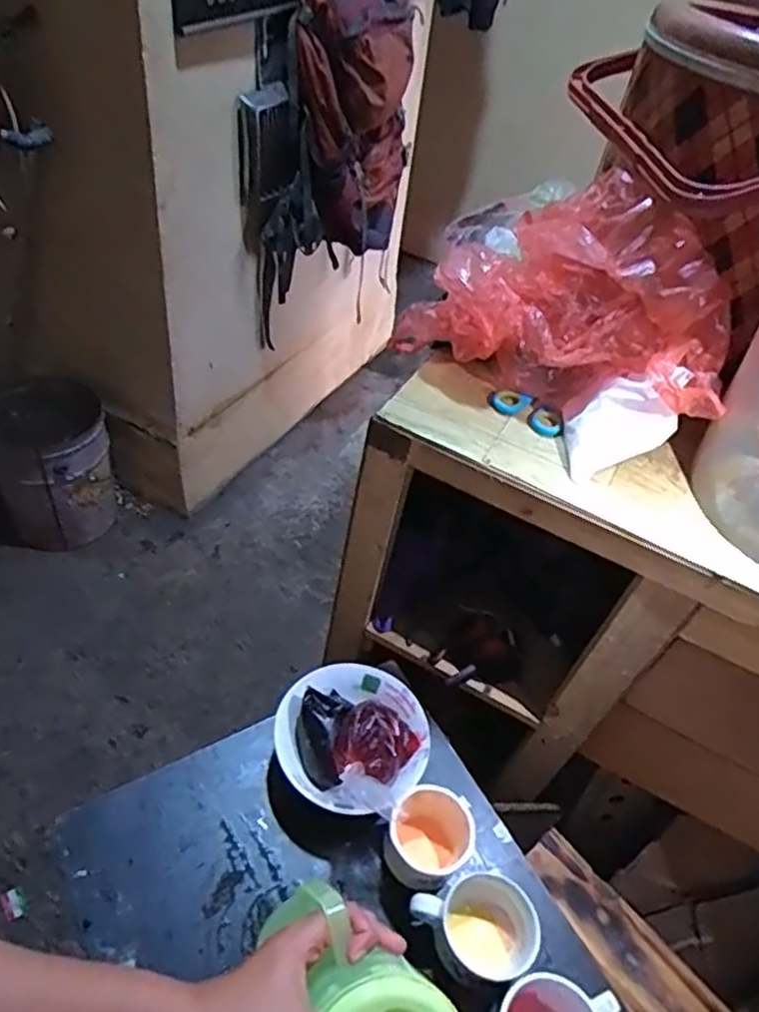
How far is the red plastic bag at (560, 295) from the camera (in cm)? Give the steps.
Edges: (396, 321), (731, 319)
Physical size ≈ 31.8 cm
Apparent size = √((731 − 396)² + (321 − 319)²) = 335 px
Focal length ≈ 690 px
Depth = focal length × physical size / apparent size = 690 × 31.8 / 335 = 65.5 cm
